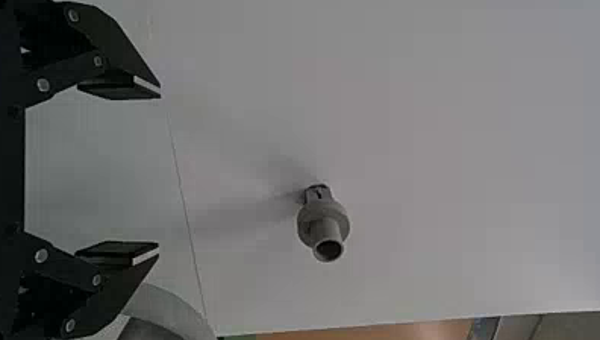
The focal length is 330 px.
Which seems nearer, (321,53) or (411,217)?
(321,53)

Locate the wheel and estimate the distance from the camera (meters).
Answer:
(175, 311), 0.315 meters

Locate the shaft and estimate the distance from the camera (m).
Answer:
(326, 226), 0.384 m

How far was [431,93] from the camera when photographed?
43.2 centimetres

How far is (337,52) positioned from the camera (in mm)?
400

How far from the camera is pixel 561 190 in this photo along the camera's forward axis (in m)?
0.518

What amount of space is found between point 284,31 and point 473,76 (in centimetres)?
25.3

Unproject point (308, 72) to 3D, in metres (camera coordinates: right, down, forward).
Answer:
(0.010, -0.122, 0.409)

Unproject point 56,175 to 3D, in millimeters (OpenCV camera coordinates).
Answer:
(-334, 7, 443)

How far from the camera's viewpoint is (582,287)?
2.034ft

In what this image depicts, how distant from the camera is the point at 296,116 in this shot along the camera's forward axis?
432 mm

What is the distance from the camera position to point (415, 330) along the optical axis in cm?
143.9

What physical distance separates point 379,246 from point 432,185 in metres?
0.131

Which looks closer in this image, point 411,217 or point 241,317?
point 411,217

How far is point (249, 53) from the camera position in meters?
0.394

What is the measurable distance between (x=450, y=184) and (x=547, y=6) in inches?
9.95

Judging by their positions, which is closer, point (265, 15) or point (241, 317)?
point (265, 15)

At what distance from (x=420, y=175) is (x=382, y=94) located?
14.0 centimetres

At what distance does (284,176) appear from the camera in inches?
18.50
